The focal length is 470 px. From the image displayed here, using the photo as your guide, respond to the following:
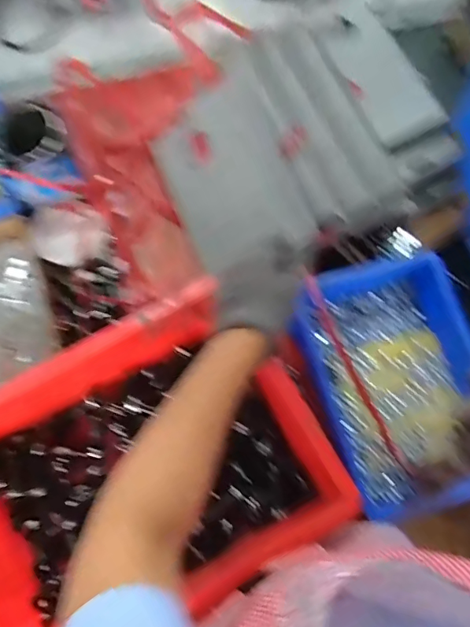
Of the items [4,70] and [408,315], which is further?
[4,70]

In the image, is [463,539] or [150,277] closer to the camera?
[150,277]

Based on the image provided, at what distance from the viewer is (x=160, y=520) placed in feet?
1.06

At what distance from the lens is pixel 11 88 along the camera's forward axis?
30.71 inches

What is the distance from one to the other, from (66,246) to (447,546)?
88.0cm

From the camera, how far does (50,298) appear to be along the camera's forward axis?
0.67m

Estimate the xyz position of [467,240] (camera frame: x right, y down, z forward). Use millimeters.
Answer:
(336, -101, 722)

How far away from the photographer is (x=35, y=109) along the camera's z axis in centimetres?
65.7

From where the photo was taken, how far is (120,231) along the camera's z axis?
0.71m

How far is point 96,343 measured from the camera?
612 mm

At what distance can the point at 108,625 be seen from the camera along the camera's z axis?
0.764ft

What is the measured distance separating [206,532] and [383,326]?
1.206 feet

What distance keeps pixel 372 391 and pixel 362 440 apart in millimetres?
68

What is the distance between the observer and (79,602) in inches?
10.54

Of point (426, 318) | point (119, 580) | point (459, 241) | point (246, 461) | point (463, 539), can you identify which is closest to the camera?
point (119, 580)

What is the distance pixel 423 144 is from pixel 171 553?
0.61 metres

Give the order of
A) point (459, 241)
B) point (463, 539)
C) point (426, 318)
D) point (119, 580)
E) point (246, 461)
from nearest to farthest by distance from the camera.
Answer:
point (119, 580)
point (246, 461)
point (426, 318)
point (459, 241)
point (463, 539)

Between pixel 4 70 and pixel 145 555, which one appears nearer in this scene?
pixel 145 555

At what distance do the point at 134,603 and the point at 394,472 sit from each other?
43.4 cm

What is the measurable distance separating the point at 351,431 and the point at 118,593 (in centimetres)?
42.4

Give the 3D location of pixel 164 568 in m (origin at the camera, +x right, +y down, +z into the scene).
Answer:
(-0.049, 0.178, 0.308)

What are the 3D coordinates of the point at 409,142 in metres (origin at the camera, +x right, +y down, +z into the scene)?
(0.231, -0.221, 0.676)

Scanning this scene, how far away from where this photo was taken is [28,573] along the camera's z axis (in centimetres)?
53.0
